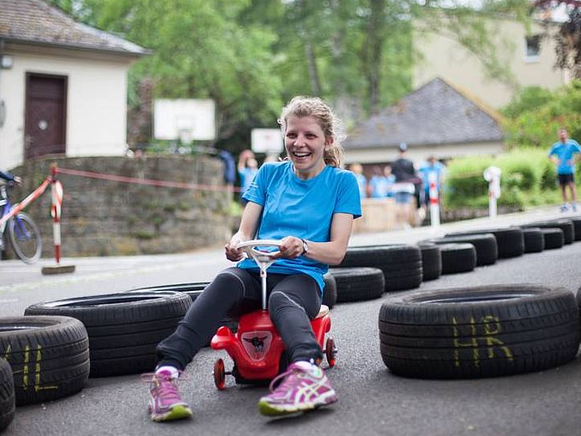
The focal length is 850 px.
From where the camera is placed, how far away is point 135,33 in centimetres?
4116

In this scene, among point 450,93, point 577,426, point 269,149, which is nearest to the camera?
point 577,426

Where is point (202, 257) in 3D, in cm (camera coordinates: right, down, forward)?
(-168, 75, 1633)

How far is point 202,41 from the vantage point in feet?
130

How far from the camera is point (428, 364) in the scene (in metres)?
4.08

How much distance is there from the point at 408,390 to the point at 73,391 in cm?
174

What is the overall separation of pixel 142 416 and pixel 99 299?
5.44 feet

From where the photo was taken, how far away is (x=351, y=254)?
26.9ft

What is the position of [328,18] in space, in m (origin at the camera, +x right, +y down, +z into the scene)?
(1.84, -9.72, 41.40)

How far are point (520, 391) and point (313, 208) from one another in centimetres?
132

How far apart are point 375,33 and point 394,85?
11577mm

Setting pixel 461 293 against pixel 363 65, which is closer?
pixel 461 293

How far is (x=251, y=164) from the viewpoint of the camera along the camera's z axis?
75.8 feet

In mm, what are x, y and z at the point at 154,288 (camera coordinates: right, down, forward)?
(-950, 493, 5944)

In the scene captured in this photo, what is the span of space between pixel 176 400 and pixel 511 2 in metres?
40.6

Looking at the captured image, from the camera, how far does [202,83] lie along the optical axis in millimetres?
41041

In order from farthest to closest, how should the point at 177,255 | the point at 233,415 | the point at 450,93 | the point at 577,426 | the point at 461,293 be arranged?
the point at 450,93
the point at 177,255
the point at 461,293
the point at 233,415
the point at 577,426

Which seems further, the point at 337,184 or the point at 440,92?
the point at 440,92

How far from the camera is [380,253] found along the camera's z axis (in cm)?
813

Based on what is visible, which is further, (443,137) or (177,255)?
(443,137)

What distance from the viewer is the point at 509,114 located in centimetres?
4346

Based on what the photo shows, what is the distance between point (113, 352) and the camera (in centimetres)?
482

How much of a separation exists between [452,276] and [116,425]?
19.5ft
